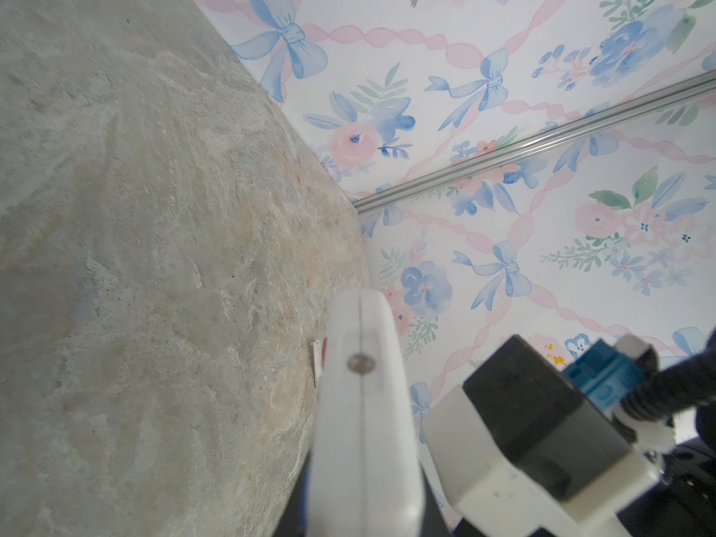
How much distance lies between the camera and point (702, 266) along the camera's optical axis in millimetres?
645

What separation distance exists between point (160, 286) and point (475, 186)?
823 millimetres

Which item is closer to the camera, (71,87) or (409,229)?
(71,87)

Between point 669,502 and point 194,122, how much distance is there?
418 millimetres

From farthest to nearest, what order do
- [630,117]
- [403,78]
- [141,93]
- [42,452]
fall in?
[630,117], [403,78], [141,93], [42,452]

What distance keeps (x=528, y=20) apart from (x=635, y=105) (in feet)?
1.455

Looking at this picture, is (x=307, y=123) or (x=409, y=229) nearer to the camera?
(x=307, y=123)

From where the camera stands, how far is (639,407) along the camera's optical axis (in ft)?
0.289

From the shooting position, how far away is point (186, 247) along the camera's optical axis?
262 millimetres

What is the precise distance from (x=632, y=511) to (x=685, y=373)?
0.080 meters

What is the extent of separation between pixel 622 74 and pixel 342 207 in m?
0.672

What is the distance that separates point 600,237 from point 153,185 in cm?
89.0

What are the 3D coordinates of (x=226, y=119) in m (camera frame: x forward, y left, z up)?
(0.368, 0.159, 0.168)

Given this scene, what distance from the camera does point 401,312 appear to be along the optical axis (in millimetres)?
848

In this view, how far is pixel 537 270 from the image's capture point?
754 millimetres

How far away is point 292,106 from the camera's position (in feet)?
1.884

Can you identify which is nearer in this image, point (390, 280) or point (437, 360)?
point (437, 360)

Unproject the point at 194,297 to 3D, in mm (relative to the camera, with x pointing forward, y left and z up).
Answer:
(256, 139, -24)

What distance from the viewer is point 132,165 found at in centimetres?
23.3

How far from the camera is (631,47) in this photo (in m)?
0.601

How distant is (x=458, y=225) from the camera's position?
33.36 inches

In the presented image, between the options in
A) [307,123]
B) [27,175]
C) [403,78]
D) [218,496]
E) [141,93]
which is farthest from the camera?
[307,123]

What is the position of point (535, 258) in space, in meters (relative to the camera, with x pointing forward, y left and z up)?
(0.762, -0.451, 0.021)
